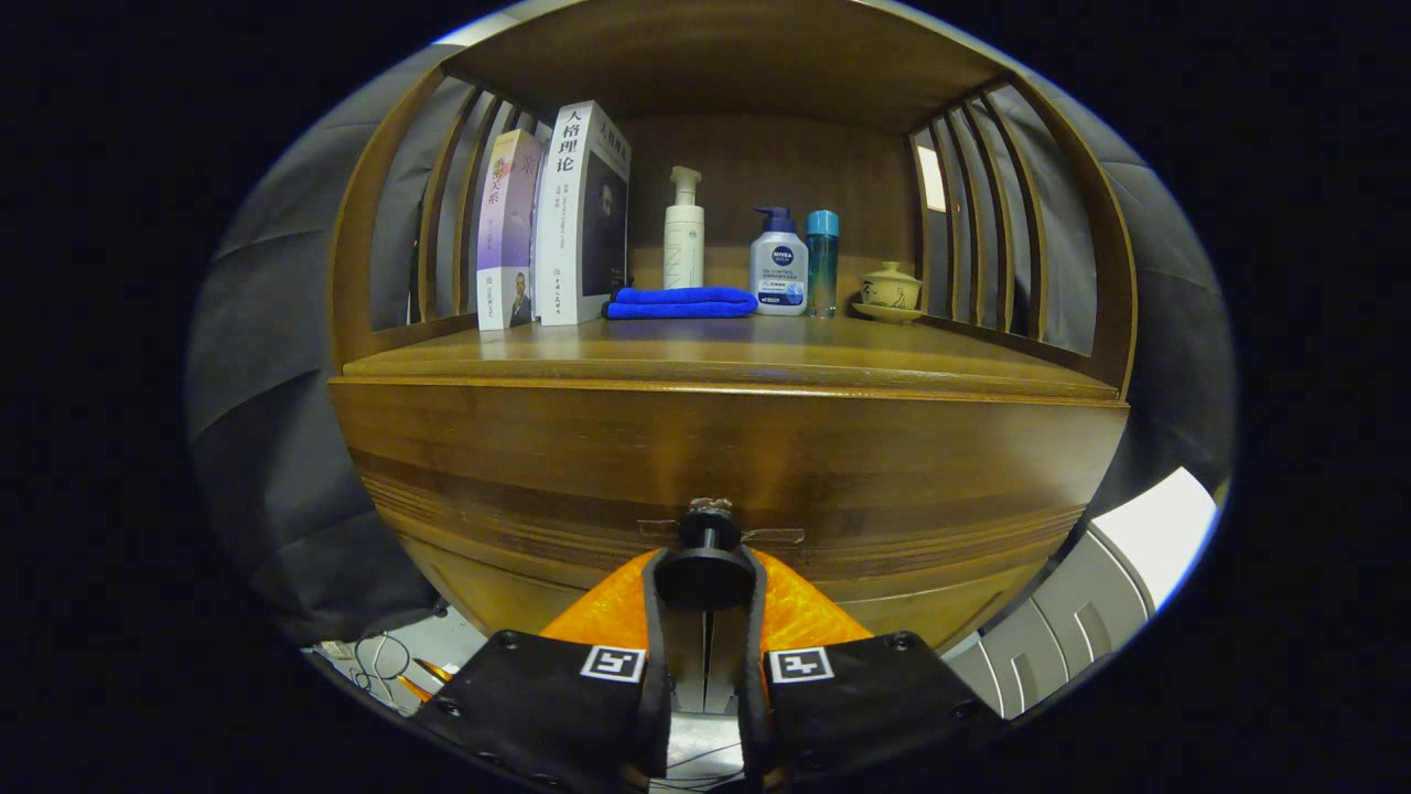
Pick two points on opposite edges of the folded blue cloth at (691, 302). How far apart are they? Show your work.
Physical span ≈ 13.0 cm
Edges: (608, 303), (756, 302)
Span in the image = √((756 − 608)² + (303 − 302)²) = 148 px
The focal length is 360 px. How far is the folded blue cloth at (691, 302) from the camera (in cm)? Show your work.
Distance = focal length × physical span ÷ span in the image = 360 × 13.0 ÷ 148 = 31.6 cm
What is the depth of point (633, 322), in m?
0.274
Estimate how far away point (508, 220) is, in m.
0.235
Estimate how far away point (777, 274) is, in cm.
33.3
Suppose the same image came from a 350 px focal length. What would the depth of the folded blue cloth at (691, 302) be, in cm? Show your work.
Distance = focal length × physical span ÷ span in the image = 350 × 13.0 ÷ 148 = 30.7 cm
